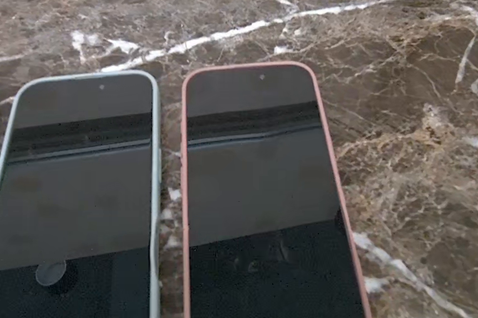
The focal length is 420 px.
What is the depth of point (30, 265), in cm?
17.4
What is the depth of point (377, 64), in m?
0.255
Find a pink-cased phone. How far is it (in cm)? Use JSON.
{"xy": [276, 225], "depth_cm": 18.4}
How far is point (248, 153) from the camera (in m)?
0.204
